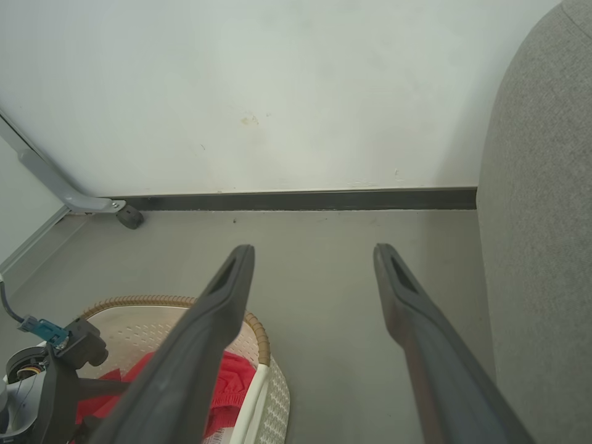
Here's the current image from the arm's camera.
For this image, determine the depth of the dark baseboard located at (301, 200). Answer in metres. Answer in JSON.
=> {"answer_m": 0.631}
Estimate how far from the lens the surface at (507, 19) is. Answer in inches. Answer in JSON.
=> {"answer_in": 12.5}
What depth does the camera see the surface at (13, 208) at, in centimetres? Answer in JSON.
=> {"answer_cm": 77.0}
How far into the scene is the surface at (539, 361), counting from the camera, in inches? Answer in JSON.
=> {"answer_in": 5.8}
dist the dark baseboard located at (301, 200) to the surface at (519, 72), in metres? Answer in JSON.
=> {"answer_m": 0.434}
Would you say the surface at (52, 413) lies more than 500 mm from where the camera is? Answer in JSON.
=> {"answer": false}
